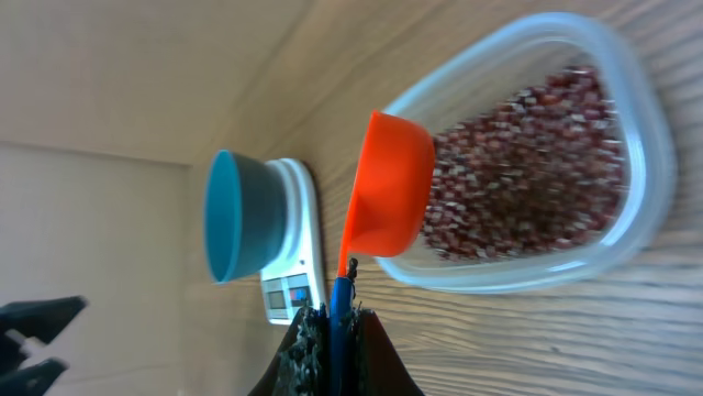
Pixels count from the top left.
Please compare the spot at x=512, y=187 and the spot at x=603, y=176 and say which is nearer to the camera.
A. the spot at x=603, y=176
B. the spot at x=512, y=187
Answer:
A
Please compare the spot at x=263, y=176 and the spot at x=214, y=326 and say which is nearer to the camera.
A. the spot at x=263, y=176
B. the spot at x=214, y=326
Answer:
A
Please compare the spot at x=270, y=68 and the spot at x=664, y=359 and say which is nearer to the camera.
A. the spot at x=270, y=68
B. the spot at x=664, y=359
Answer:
B
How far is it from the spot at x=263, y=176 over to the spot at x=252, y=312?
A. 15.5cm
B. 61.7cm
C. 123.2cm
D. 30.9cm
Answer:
D
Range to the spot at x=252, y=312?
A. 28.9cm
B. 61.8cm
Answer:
B
